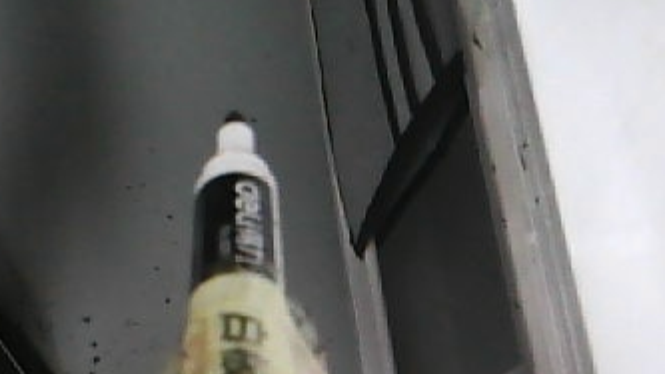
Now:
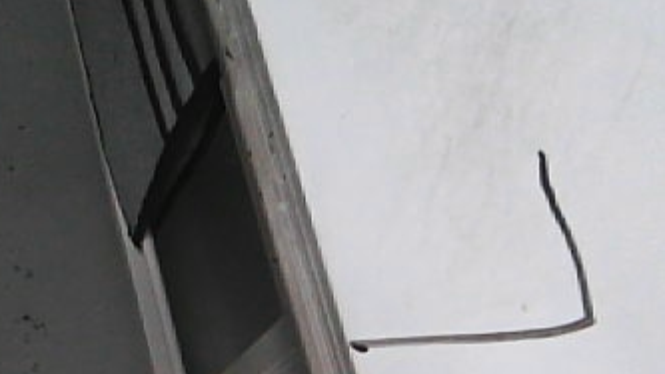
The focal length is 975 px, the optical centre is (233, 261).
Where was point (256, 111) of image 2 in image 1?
[505, 114]
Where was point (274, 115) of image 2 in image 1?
[529, 120]
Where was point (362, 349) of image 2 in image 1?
out of view
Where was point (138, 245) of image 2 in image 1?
[360, 254]
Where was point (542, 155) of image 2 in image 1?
out of view
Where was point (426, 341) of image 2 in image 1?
out of view
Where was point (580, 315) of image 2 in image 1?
out of view
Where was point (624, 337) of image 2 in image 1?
out of view
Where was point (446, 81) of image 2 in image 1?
out of view
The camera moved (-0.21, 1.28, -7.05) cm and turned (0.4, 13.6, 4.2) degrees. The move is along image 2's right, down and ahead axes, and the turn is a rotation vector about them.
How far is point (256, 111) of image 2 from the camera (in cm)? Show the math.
In image 1: (505, 114)
Lens distortion: small
Corrected for the turn = (505, 114) rotated by (-0.4, -13.6, -4.2) degrees = (256, 115)
Shift in y = 115 - 111 = 4 px, too small to triangulate
Depth by eye ≈ 40.9 cm
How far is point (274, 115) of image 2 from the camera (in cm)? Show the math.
In image 1: (529, 120)
Lens distortion: small
Corrected for the turn = (529, 120) rotated by (-0.4, -13.6, -4.2) degrees = (279, 120)
Shift in x = 279 - 274 = 5 px, too small to triangulate
Depth by eye ≈ 40.7 cm
